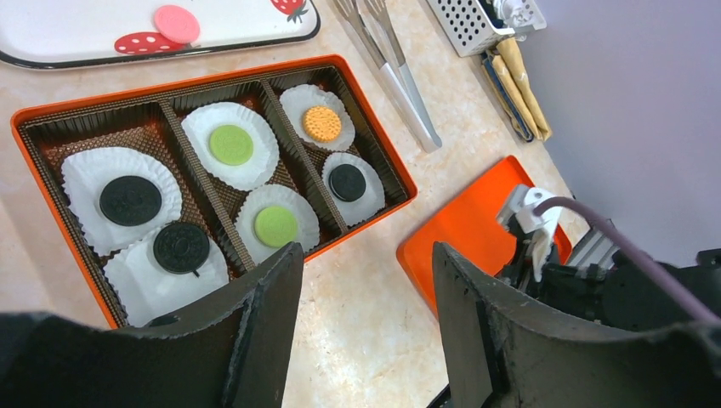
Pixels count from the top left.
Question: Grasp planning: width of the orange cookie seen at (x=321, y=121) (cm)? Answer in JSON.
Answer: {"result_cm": 4.8}

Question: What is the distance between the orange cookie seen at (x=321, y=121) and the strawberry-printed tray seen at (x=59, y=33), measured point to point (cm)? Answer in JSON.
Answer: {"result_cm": 26.6}

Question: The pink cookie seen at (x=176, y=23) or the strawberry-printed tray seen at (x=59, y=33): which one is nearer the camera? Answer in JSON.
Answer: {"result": "strawberry-printed tray"}

